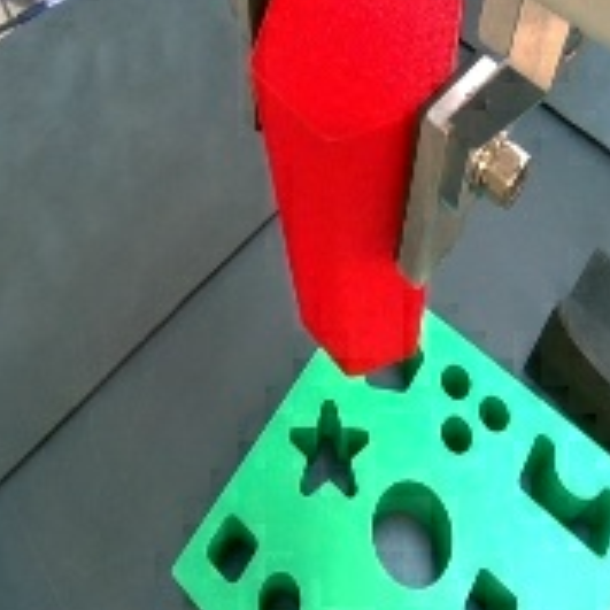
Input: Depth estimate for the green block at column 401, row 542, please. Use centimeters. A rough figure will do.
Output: 39 centimeters.
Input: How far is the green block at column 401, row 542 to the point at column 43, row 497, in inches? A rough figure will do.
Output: 11 inches.
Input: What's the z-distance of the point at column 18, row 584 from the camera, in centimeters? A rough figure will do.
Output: 39 centimeters.
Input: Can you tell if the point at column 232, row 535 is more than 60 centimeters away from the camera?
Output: No.
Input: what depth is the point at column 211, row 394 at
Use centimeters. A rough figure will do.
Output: 45 centimeters.
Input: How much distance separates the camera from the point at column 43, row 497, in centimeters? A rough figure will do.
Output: 41 centimeters.
